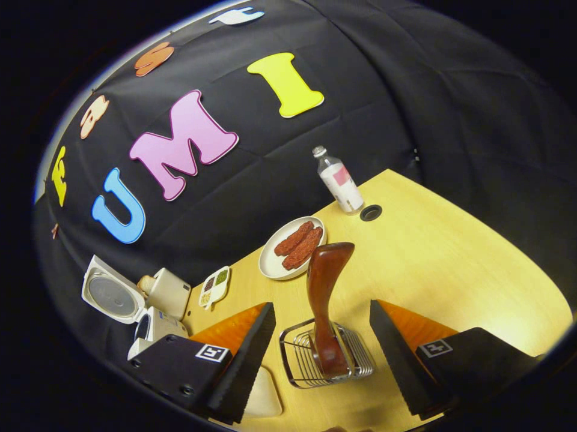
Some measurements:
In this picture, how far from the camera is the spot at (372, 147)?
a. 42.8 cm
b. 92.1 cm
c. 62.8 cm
c.
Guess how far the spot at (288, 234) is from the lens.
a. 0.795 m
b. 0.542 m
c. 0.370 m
b.
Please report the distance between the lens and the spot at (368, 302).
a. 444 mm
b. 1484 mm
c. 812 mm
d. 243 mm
d.
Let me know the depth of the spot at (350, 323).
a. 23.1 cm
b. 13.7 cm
a.
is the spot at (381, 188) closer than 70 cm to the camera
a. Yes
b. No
a.
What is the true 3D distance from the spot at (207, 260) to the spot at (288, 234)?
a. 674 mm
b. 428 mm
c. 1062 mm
b.
